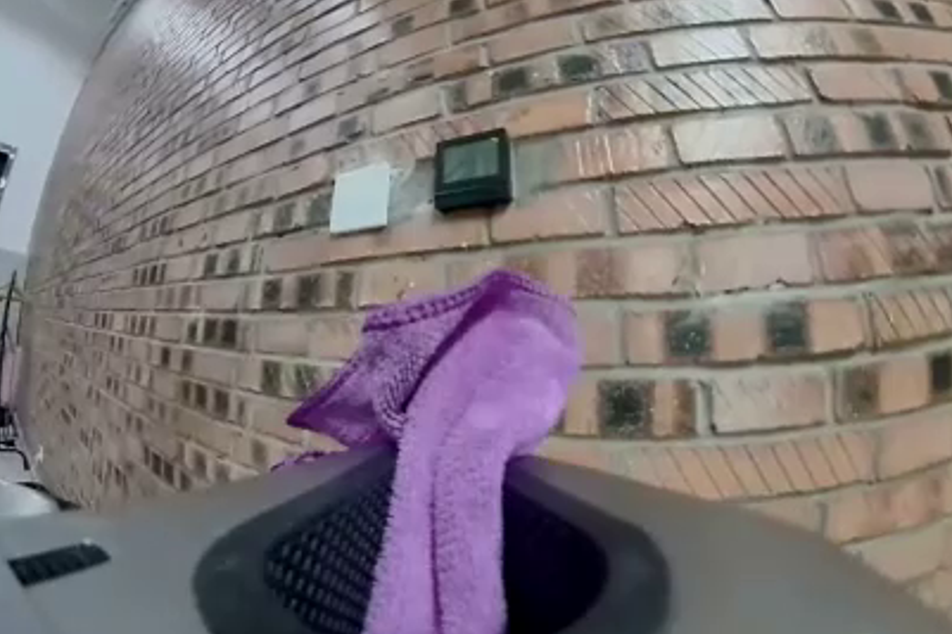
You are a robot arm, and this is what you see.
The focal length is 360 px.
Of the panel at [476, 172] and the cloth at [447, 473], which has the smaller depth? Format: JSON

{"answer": "cloth"}

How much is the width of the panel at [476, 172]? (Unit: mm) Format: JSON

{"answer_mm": 91}

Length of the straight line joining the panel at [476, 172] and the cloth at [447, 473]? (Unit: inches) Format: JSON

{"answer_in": 13.6}

